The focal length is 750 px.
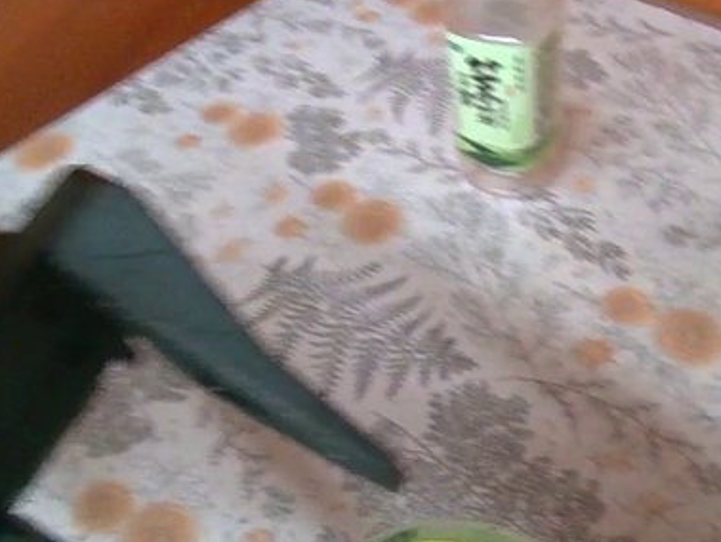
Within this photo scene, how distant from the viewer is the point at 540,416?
1.256 ft

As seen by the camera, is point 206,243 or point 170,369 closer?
point 170,369

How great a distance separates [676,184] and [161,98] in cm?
41.3

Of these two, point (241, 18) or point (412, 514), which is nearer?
point (412, 514)

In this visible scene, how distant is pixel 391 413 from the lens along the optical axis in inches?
15.82

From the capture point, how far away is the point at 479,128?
457 mm

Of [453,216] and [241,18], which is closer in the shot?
[453,216]

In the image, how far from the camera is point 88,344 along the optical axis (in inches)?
7.19

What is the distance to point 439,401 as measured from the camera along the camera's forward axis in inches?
15.78

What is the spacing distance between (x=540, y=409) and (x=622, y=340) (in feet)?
0.212

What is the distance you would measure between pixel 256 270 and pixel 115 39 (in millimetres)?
346

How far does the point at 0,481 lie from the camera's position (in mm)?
168

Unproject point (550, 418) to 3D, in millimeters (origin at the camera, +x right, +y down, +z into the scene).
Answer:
(100, 78, 381)

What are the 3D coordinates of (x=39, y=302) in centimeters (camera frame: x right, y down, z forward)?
(-6.3, 0.7, 15.1)

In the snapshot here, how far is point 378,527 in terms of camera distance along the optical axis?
358 mm

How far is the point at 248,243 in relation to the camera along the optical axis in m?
0.510

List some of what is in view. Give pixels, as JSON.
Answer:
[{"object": "clear bottle", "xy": [500, 46]}]

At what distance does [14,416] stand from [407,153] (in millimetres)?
409
